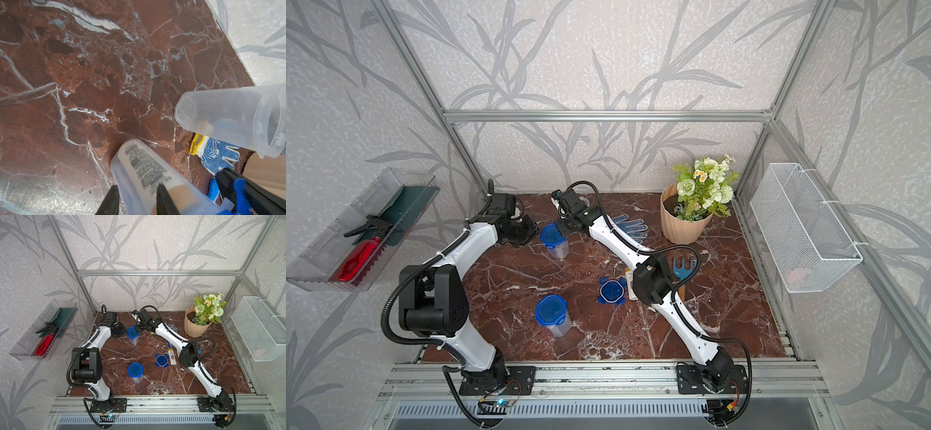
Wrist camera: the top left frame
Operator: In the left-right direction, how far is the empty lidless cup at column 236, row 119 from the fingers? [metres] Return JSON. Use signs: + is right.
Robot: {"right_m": 0.121}
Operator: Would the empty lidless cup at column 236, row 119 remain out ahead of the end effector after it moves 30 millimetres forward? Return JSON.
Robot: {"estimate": true}
